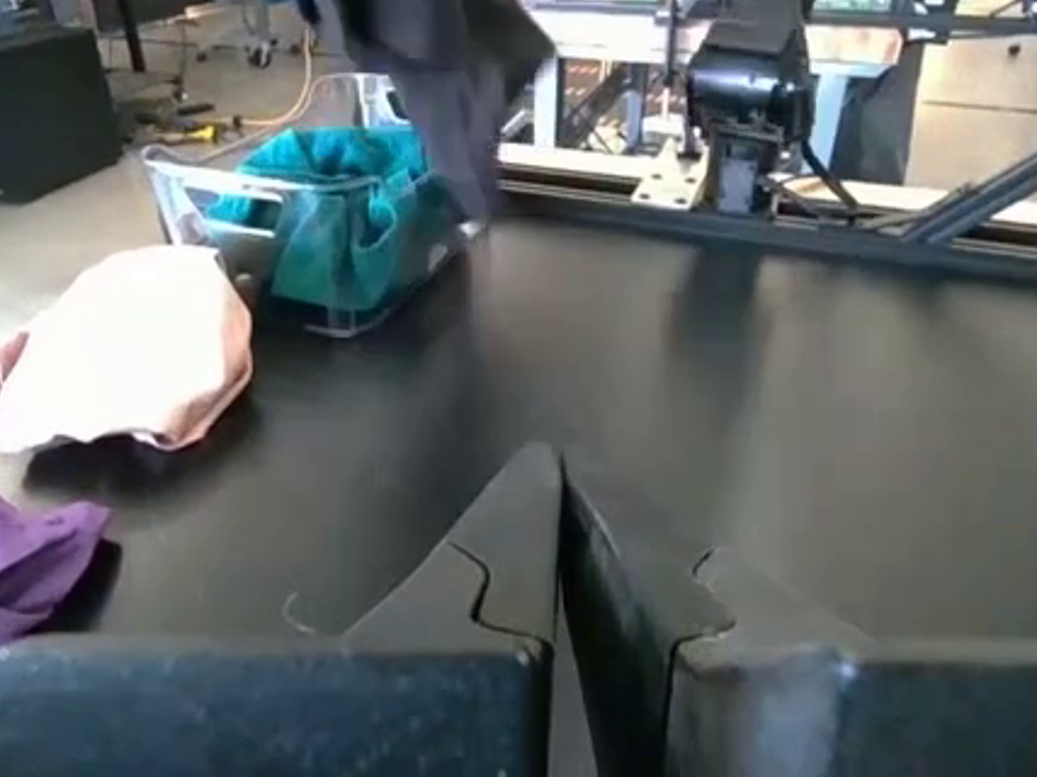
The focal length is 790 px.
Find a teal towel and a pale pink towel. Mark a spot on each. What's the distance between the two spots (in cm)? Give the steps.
Teal towel: at (358, 231), depth ≈ 47.5 cm
Pale pink towel: at (127, 363), depth ≈ 40.7 cm
Difference across the image ≈ 13.4 cm
Depth difference = 47.5 - 40.7 = 6.8 cm
Total distance = sqrt(difference across the image^2 + depth difference^2) = sqrt(13.4^2 + 6.8^2) = 15.0 cm
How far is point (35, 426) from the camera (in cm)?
39.7
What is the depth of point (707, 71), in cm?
57.4
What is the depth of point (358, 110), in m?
0.677
